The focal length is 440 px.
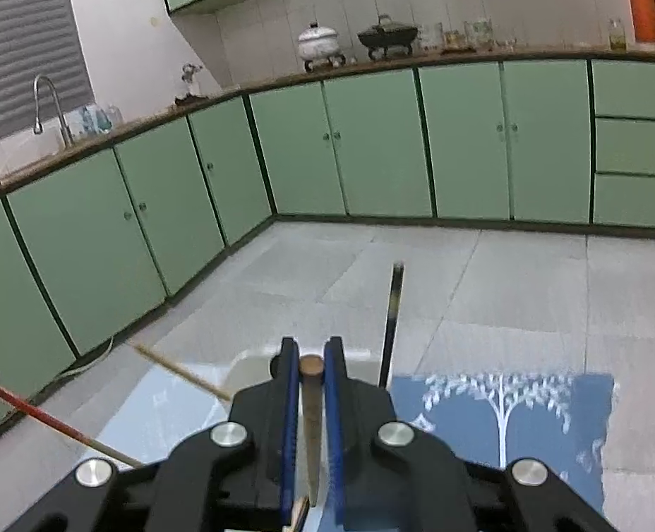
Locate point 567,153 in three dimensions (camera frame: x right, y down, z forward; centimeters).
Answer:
(98.7, -44.7, 153.2)

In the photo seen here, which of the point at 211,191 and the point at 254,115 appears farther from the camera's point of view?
the point at 254,115

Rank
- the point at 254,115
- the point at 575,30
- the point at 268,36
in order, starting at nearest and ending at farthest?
the point at 575,30
the point at 254,115
the point at 268,36

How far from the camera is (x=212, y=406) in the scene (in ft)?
1.737

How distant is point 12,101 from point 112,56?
25.88 inches

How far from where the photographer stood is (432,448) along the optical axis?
74 millimetres

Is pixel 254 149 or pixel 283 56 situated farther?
pixel 283 56

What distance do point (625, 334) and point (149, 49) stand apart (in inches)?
105.95

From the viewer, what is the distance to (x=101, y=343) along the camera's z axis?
5.212 feet

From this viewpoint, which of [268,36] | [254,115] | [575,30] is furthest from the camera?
[268,36]

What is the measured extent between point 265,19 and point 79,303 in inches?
80.53

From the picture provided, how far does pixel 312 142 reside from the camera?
2123 millimetres

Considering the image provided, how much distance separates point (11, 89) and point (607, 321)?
8.606 ft

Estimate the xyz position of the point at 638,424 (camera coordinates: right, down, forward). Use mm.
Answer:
(794, 412, 840)

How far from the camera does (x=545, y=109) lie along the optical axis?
1490mm

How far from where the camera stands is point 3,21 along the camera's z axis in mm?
1381

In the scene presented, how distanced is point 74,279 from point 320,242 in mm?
1165

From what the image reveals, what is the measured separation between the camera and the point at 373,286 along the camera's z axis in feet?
5.544

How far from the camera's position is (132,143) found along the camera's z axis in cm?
157.6

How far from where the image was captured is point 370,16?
83.32 inches

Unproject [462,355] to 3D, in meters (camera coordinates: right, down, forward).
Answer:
(0.410, 0.272, 1.250)

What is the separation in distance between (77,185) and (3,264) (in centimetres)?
40.8

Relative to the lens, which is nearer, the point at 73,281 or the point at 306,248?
the point at 73,281
